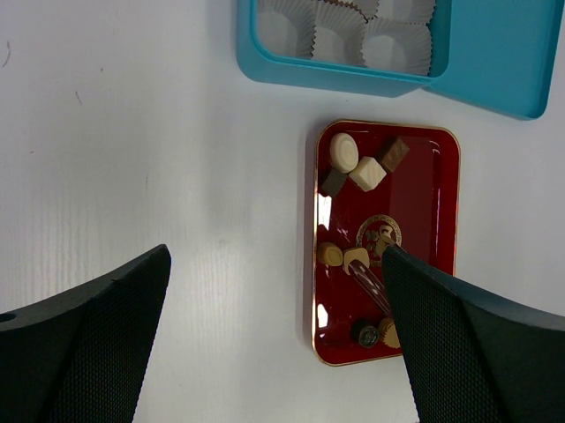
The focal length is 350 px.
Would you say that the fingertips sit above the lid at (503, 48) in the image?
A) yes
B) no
B) no
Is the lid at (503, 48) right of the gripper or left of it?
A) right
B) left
A) right
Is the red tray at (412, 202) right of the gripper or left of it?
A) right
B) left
A) right
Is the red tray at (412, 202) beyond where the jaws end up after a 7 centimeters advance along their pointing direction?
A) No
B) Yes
B) Yes
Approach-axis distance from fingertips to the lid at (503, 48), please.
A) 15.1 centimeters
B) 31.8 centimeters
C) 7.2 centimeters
B) 31.8 centimeters
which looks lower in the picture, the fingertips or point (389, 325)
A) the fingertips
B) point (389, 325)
B) point (389, 325)
